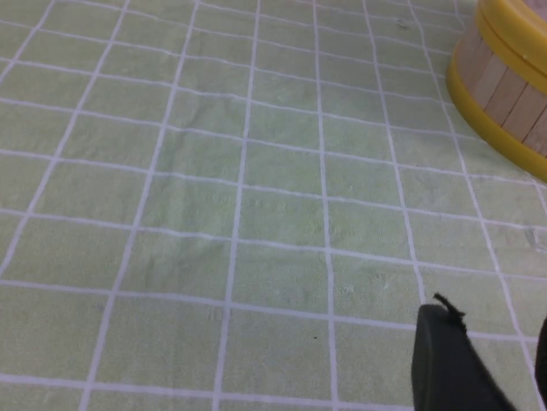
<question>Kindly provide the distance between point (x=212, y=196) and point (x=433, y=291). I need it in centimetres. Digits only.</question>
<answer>12.6</answer>
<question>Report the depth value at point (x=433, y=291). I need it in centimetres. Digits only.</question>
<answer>25.9</answer>
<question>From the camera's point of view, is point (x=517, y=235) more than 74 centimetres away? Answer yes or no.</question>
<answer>no</answer>
